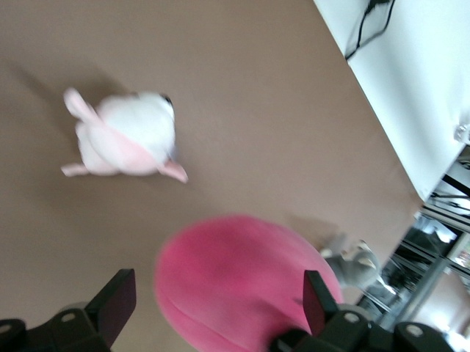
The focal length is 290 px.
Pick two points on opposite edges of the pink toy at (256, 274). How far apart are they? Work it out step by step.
Physical size ≈ 12.2 cm
Opposite edges: (166, 317), (314, 248)
Size in pixels = √((314 − 166)² + (317 − 248)²) = 163 px
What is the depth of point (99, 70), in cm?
42.7
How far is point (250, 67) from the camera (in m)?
0.554
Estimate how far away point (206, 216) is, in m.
0.615
